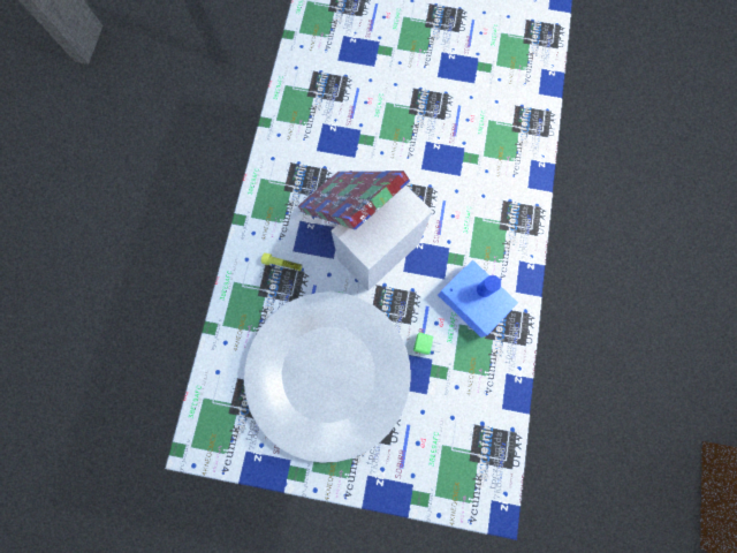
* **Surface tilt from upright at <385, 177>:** 34 deg
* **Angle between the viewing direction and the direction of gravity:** 13 deg
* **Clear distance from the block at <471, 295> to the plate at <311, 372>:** 8.8 centimeters
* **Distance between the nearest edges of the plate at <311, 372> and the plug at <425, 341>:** 1.1 centimeters
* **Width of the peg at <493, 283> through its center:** 2.4 centimeters
